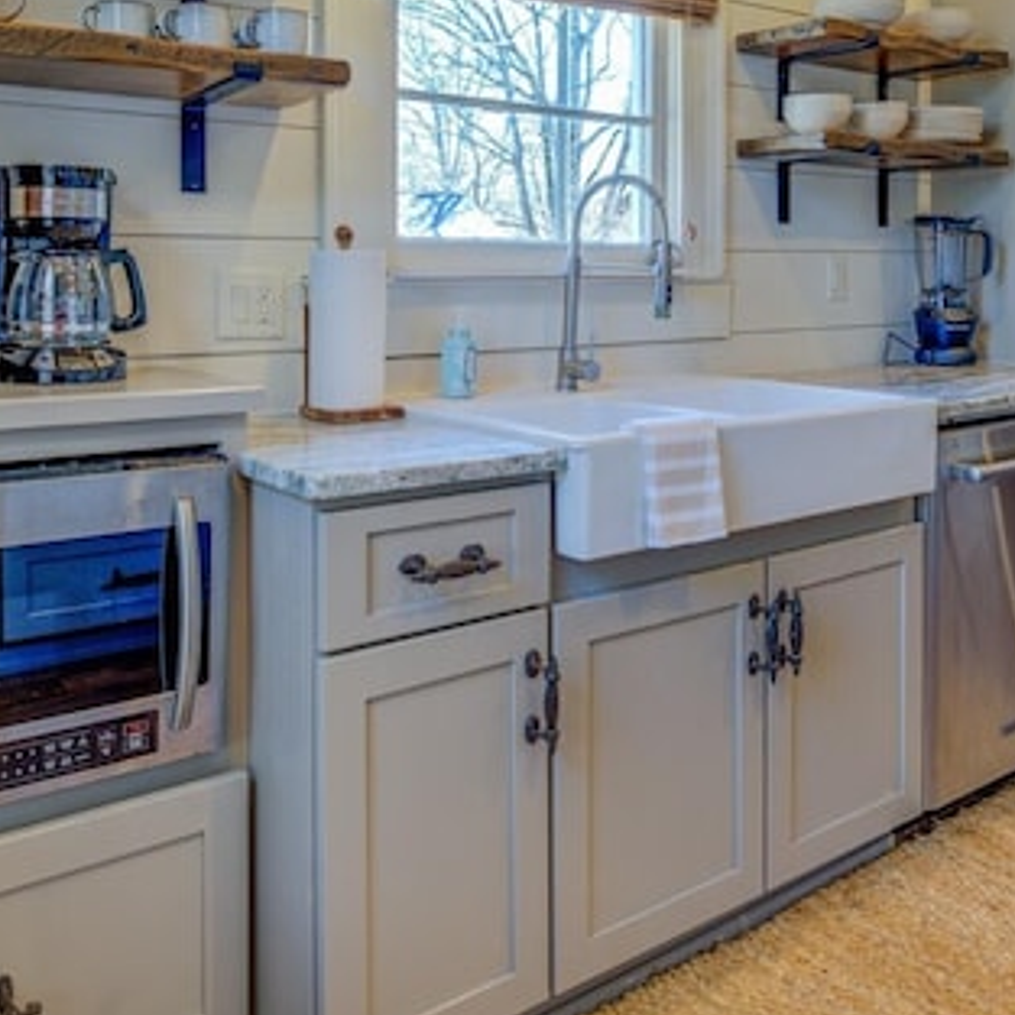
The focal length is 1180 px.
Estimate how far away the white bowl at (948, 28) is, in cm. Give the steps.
Edge pixels: (914, 22), (975, 25)
Real size ≈ 15.5 cm
Apparent size = √((975 − 914)² + (25 − 22)²) = 61 px
Distance from the camera = focal length × real size / apparent size = 1180 × 15.5 / 61 = 299.8 cm
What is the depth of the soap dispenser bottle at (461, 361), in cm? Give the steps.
Edge pixels: (458, 323), (458, 398)
Real size ≈ 14.4 cm
Apparent size = 398 − 323 = 75 px
Distance from the camera = focal length × real size / apparent size = 1180 × 14.4 / 75 = 226.6 cm
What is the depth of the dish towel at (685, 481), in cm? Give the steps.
Edge pixels: (674, 415), (686, 546)
Real size ≈ 19.5 cm
Apparent size = √((686 − 674)² + (546 − 415)²) = 132 px
Distance from the camera = focal length × real size / apparent size = 1180 × 19.5 / 132 = 174.3 cm
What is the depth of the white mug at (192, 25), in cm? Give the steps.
Edge pixels: (161, 23), (232, 33)
Real size ≈ 11.2 cm
Apparent size = √((232 − 161)² + (33 − 23)²) = 72 px
Distance from the camera = focal length × real size / apparent size = 1180 × 11.2 / 72 = 183.6 cm
